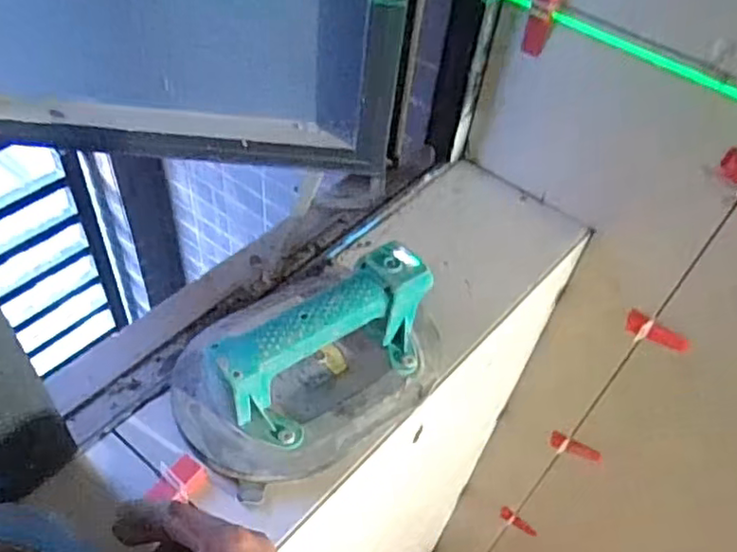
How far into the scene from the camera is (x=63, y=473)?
17.65 inches

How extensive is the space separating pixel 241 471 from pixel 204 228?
0.893 m

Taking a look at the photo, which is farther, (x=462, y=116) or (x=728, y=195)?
(x=462, y=116)

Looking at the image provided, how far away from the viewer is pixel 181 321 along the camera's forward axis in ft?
1.968

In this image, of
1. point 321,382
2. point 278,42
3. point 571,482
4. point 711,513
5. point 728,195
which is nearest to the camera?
point 321,382

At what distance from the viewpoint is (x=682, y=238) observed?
0.664 m

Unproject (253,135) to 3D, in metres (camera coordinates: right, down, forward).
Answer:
(-0.132, -0.153, 0.745)

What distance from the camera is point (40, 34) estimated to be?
2.212 ft

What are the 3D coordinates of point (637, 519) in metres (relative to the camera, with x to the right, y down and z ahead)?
(0.520, 0.476, 1.184)

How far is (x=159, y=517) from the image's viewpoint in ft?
1.153

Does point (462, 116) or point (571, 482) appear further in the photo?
point (571, 482)

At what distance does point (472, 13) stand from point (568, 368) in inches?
18.10

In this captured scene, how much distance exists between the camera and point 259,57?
694 millimetres

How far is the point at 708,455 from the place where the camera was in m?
1.029

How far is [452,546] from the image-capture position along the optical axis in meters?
1.372

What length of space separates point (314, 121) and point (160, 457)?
410mm

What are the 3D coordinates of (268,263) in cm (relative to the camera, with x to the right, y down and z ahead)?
(-10.3, -0.8, 65.3)

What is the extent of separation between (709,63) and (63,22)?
0.601 m

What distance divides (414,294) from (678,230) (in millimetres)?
322

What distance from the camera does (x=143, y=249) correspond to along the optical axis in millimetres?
1410

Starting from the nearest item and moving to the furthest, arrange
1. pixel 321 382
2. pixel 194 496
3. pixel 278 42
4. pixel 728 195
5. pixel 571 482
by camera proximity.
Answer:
pixel 194 496 → pixel 321 382 → pixel 728 195 → pixel 278 42 → pixel 571 482

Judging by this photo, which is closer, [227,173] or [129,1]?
[129,1]

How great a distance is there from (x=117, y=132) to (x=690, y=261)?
0.639m
